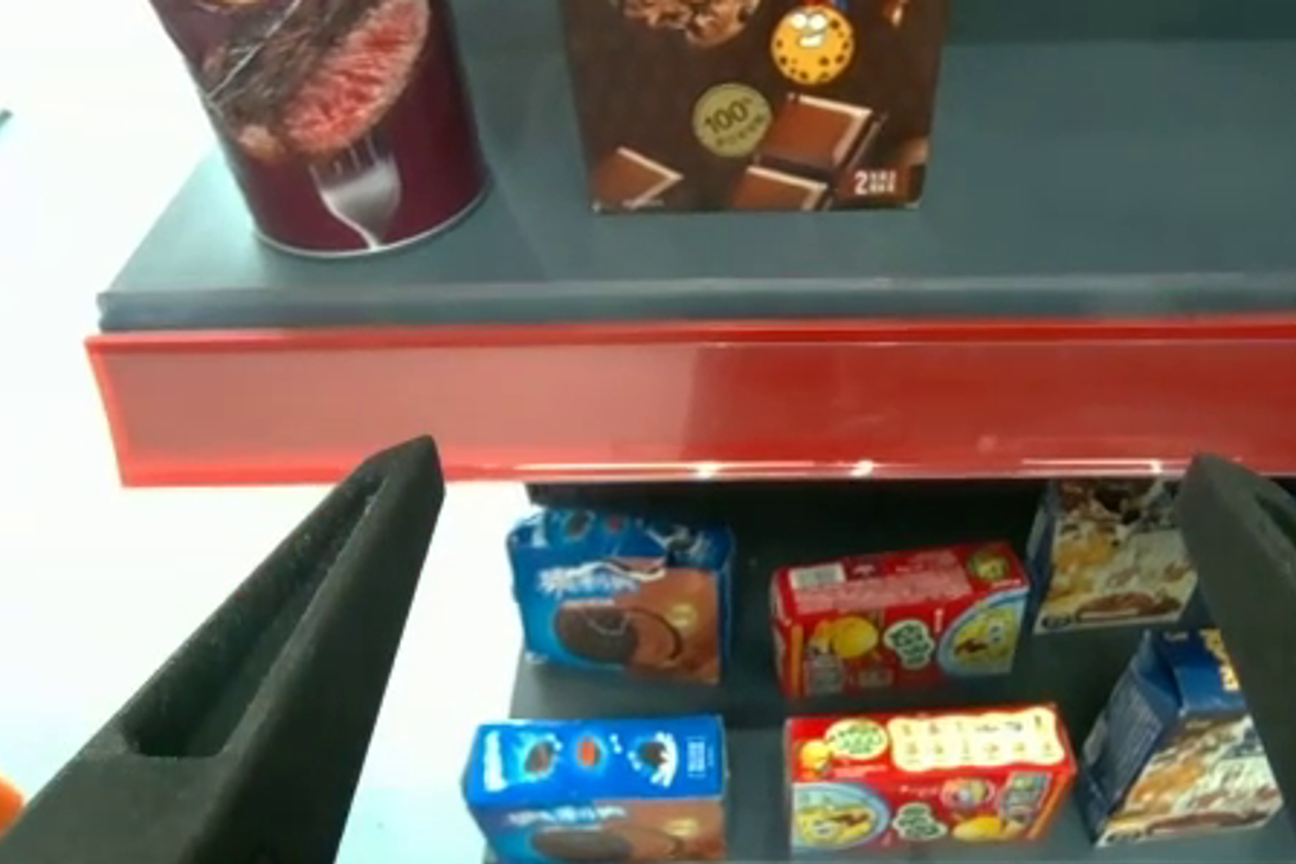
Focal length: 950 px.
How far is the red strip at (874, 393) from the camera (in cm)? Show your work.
Real size ≈ 3.9 cm
Opposite edges: (874, 322), (875, 476)
Size in the image = sqrt((875 - 874)^2 + (476 - 322)^2) = 154 px
Distance from the camera = focal length * real size / size in the image = 950 * 3.9 / 154 = 24.1 cm
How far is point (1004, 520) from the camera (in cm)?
62.2
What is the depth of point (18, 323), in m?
1.720
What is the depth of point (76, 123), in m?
2.120
